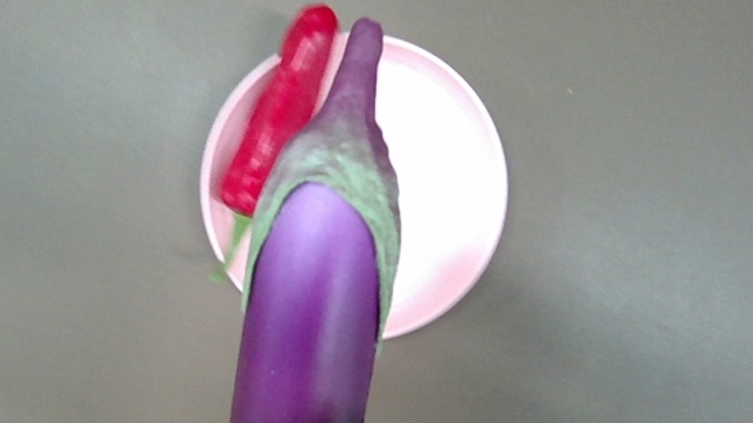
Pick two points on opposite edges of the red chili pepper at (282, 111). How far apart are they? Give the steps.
True size: about 13.7 cm
Endpoints: (236, 217), (329, 8)
Apparent size = sqrt((329 - 236)^2 + (217 - 8)^2) = 229 px
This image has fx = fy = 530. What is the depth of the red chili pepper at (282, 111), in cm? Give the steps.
Depth = focal length * true size / apparent size = 530 * 13.7 / 229 = 31.7 cm
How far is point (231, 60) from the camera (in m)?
0.359
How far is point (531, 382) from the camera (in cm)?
38.0
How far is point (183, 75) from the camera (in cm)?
36.2
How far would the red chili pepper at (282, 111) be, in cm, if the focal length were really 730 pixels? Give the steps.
Depth = focal length * true size / apparent size = 730 * 13.7 / 229 = 43.7 cm
